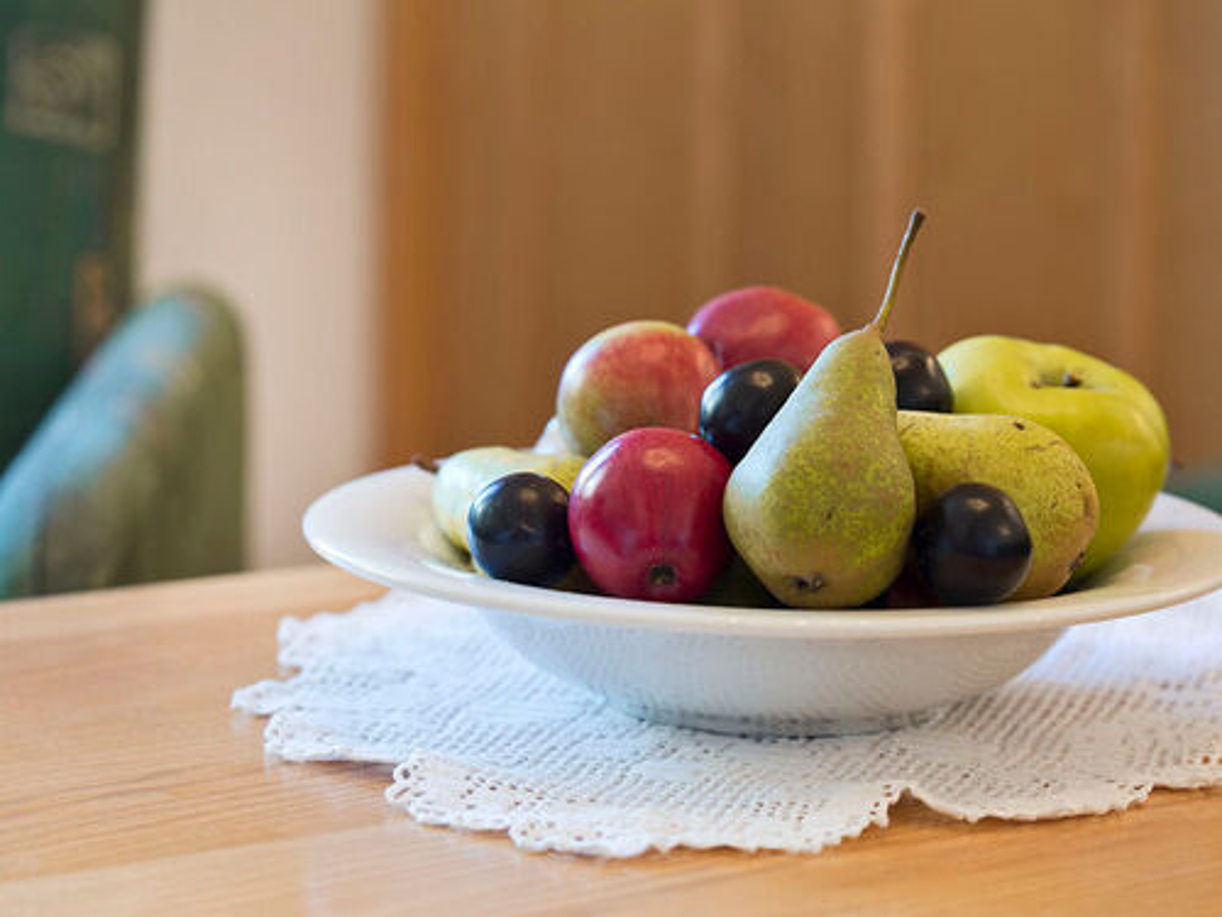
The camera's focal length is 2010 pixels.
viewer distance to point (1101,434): 75.2 centimeters
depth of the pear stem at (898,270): 69.6 centimeters
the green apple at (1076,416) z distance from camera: 75.7 centimeters
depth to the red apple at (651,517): 66.1 centimeters
